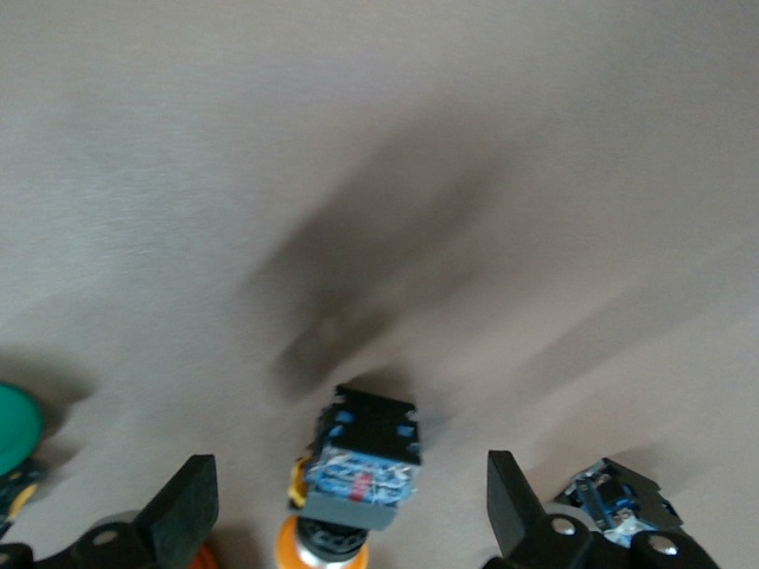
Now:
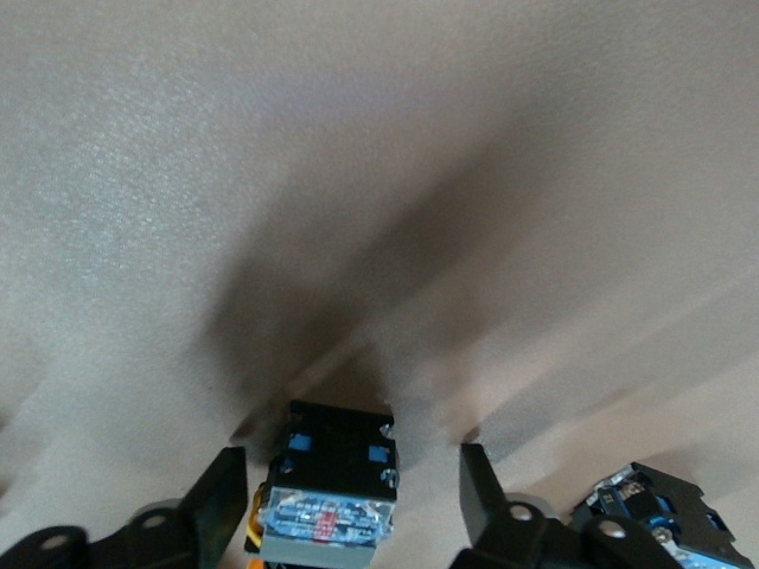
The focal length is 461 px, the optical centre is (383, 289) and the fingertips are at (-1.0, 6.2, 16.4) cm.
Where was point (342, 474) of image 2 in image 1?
[379, 442]
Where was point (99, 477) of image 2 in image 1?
[156, 445]
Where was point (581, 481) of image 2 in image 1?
[562, 474]
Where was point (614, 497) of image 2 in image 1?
[589, 486]
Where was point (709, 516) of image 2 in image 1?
[664, 505]
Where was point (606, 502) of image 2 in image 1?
[582, 490]
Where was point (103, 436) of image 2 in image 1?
[162, 406]
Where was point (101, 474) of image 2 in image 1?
[158, 443]
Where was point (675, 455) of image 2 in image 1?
[638, 453]
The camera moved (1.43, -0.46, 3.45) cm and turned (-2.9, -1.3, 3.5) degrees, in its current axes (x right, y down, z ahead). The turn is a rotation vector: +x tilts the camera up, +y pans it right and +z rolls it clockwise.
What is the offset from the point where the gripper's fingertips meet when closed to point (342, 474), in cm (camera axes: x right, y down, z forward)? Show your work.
In image 1: (379, 442)
Lens distortion: small
Corrected for the turn = (379, 442) rotated by (2.9, 1.3, -3.5) degrees = (398, 416)
Disparity in y = 416 - 474 = -58 px
Pixels from centre = 416 - 289 = 127 px
Depth = (focal length · move down - pixels from centre · move ahead) / disparity = (461 · (-0.46) - 127 · 3.45) / (-58) = (-212.06 - 438.15) / (-58) = -650.21 / (-58) = 11.2 cm
Right of the camera = (x - centre x) · depth / focal length = (342 - 383) · 11.2 / 461 = -1.0 cm
Down from the camera = (y - centre y) · depth / focal length = (474 - 289) · 11.2 / 461 = 4.5 cm
From the fingertips = (right, down, depth) - fingertips = (-1.0, 4.5, 11.2) - (-1.0, 6.2, 16.4) = (0.0, -1.7, -5.2) cm
Between the fingers? no
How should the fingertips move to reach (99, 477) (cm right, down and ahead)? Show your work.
In image 1: (156, 445)
Lens distortion: small
Corrected for the turn = (156, 445) rotated by (2.9, 1.3, -3.5) degrees = (181, 431)
Disparity in x = 181 - 99 = 82 px
Pixels from centre = 181 - 383 = -202 px
Depth = (focal length · move right - pixels from centre · move ahead) / disparity = (461 · 1.43 - (-202) · 3.45) / 82 = (659.23 - (-696.9)) / 82 = 1356.13 / 82 = 16.5 cm
Right of the camera ≈ -10.3 cm
Down from the camera ≈ 6.8 cm
From the fingertips = (right, down, depth) - fingertips = (-10.3, 6.8, 16.5) - (-1.0, 6.2, 16.4) = (-9.3, 0.6, 0.1) cm
Between the fingers? no
